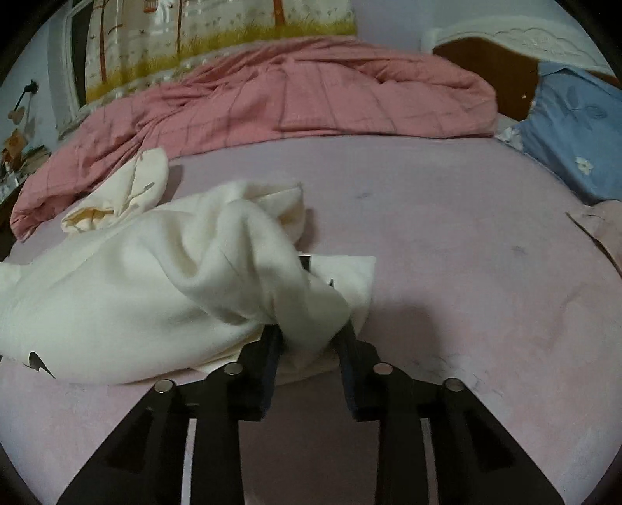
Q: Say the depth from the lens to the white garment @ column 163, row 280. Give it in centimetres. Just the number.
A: 8.9
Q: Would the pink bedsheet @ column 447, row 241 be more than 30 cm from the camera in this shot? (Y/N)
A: N
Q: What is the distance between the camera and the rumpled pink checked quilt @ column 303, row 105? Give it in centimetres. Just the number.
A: 39.7
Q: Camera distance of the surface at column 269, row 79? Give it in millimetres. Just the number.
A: 385
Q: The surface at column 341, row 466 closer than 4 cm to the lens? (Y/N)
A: N
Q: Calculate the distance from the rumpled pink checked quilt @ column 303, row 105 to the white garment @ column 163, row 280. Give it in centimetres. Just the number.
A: 44.3
